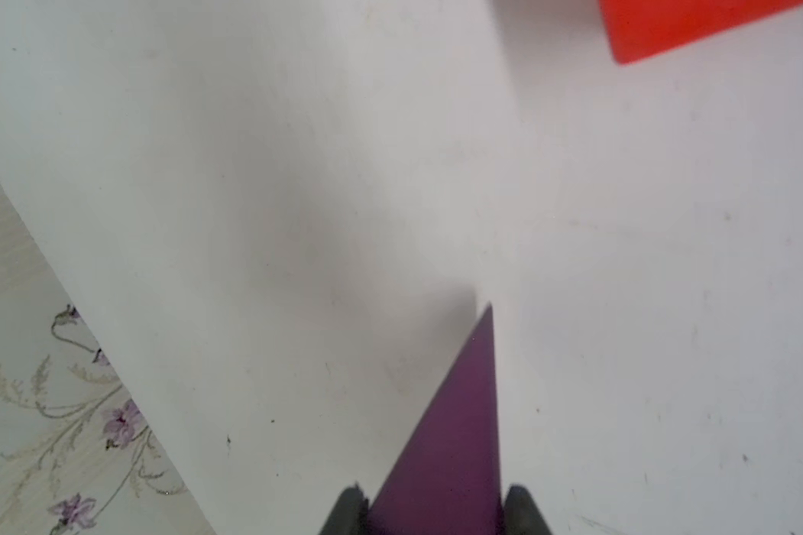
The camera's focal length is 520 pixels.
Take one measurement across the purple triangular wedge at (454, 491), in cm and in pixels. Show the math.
True span ≈ 2.1 cm
Endpoints: (377, 496), (499, 489)
Apparent span = sqrt((499 - 377)^2 + (496 - 489)^2) = 122 px
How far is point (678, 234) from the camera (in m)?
0.109
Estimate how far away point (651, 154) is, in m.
0.104
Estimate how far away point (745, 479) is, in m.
0.132
